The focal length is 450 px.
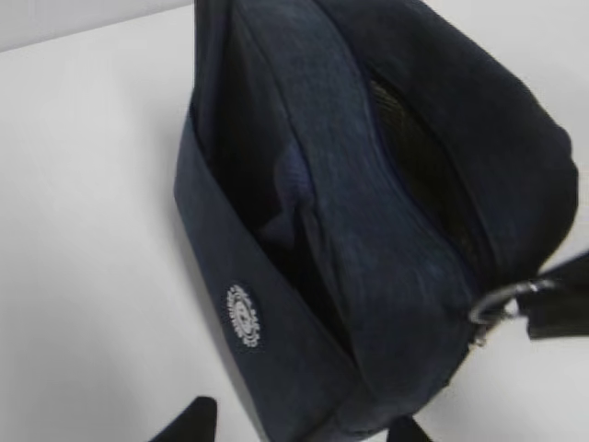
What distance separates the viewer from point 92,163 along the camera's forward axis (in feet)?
1.192

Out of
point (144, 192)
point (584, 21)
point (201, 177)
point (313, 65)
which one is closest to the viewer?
point (313, 65)

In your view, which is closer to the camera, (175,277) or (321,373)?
(321,373)

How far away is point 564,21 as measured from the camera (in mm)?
563

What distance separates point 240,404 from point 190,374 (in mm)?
36

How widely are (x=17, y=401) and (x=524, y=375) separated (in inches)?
12.46

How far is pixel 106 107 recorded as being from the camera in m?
0.399

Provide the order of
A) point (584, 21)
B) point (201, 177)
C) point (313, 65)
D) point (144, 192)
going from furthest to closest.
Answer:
1. point (584, 21)
2. point (144, 192)
3. point (201, 177)
4. point (313, 65)

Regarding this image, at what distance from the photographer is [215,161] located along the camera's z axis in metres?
0.252

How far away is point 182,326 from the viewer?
298 millimetres

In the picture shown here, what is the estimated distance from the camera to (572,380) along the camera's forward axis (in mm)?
308

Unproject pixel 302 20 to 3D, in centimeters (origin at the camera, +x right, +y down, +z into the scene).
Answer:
(0.3, -7.8, 19.2)

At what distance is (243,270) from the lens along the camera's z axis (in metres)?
0.226

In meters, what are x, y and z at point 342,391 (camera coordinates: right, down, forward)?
(0.019, 0.073, 0.180)

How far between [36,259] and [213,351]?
0.139 m

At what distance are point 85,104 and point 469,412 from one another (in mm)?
382

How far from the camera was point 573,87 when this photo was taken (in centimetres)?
48.9

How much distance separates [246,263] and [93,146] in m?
0.220

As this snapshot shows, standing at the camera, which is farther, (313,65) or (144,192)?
(144,192)

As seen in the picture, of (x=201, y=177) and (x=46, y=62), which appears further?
(x=46, y=62)

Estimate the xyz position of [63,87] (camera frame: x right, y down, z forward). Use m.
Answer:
(-0.205, -0.106, 0.406)

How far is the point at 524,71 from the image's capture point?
0.496m

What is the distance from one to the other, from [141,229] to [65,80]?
0.177 m
